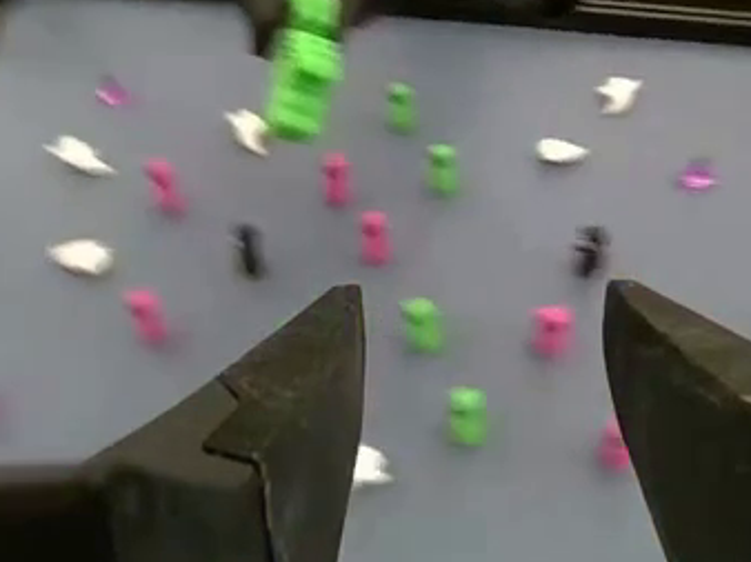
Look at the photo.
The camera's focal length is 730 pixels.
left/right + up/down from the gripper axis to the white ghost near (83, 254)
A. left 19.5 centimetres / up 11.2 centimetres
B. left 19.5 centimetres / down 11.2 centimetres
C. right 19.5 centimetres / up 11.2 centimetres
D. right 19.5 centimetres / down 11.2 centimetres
B
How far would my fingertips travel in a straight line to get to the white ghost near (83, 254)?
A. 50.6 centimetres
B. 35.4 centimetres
B
